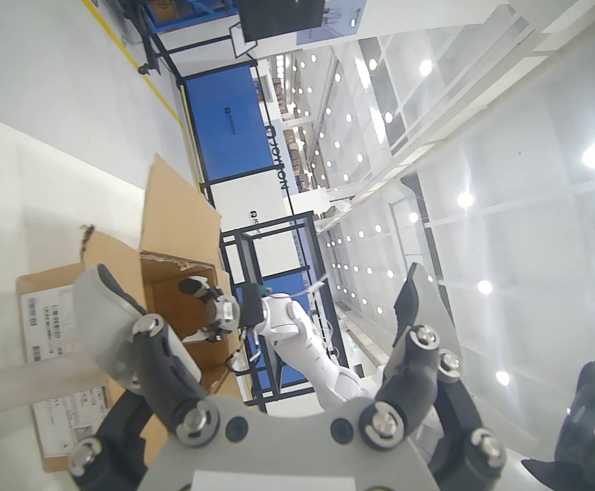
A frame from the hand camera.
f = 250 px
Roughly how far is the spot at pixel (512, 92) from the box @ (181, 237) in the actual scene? 5.86 metres
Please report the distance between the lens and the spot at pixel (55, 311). 0.24 metres
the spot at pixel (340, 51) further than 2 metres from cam yes
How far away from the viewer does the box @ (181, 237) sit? 0.38 metres
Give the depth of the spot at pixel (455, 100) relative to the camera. 4.11 metres
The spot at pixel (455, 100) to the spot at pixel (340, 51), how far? 2.33 metres
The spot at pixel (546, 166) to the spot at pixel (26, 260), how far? 5.61 metres
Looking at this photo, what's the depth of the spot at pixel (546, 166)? 3.73 metres
